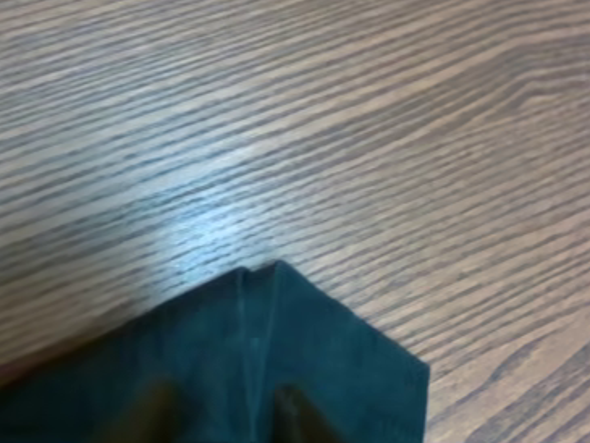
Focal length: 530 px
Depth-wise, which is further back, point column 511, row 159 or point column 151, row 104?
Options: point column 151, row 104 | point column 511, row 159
point column 511, row 159
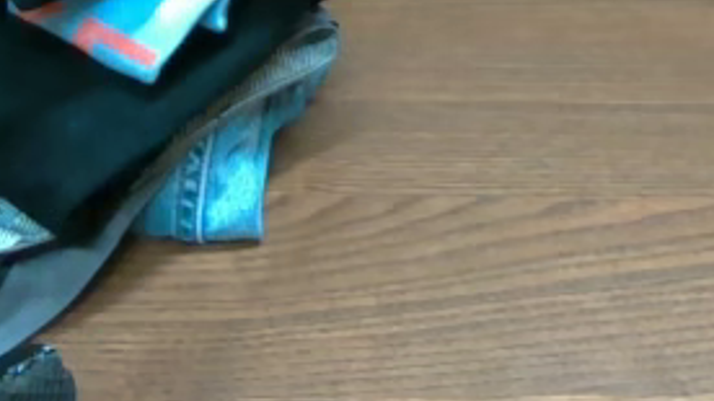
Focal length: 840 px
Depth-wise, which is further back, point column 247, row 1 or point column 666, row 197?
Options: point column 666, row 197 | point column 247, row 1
point column 666, row 197
